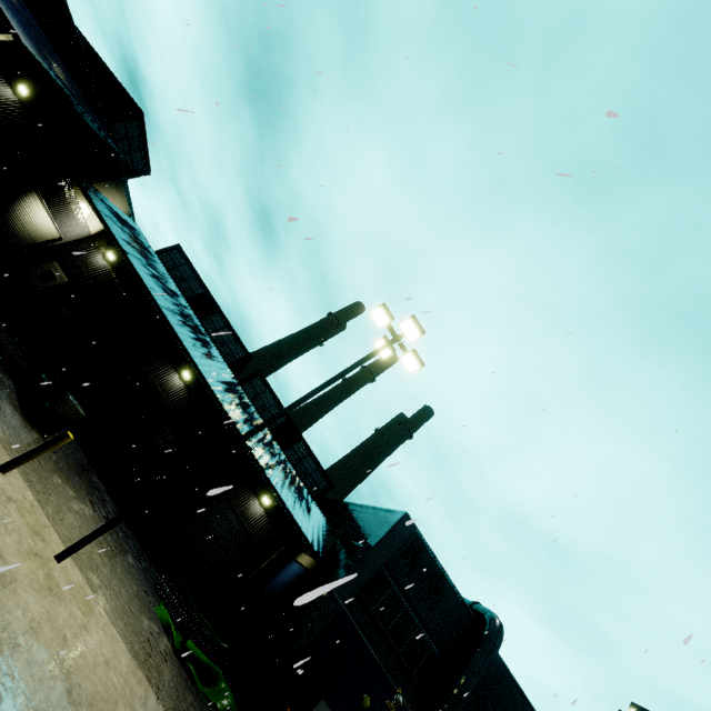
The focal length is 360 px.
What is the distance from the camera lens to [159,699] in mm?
7891

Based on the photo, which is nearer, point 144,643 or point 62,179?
point 144,643

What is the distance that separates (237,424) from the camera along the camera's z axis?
17938 mm

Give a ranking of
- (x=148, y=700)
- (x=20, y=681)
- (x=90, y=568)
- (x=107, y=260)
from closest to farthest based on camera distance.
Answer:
(x=20, y=681)
(x=148, y=700)
(x=90, y=568)
(x=107, y=260)

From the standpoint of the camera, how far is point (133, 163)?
24062mm

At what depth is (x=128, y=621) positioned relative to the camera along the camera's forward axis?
882cm

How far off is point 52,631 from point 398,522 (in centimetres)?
1492

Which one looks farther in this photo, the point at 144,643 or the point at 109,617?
the point at 144,643

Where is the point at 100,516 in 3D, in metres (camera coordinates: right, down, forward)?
(-8.48, 5.34, 11.83)

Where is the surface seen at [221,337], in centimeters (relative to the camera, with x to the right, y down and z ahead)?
(-1046, -143, 2778)

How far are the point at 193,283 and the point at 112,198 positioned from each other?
789 cm

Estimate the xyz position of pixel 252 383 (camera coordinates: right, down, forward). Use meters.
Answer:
(-8.01, 2.21, 27.70)

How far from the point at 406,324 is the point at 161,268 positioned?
1973 centimetres

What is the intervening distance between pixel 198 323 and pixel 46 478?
15.6 meters

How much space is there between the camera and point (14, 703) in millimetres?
4004

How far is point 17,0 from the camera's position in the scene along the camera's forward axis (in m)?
17.8

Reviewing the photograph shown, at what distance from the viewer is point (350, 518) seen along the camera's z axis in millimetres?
22766

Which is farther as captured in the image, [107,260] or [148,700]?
[107,260]

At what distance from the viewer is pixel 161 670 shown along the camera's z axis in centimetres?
897

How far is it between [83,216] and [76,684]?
2424 cm

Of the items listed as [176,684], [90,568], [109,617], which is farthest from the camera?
[176,684]

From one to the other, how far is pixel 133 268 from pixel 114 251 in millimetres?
7862

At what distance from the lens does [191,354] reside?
58.7 feet
